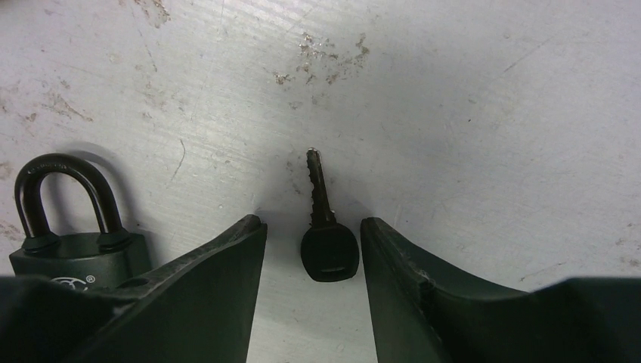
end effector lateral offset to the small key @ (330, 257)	right by 9 millimeters
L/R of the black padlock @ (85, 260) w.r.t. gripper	left
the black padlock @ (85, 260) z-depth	134 millimeters
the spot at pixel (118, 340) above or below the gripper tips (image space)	below
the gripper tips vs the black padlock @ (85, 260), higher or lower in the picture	higher
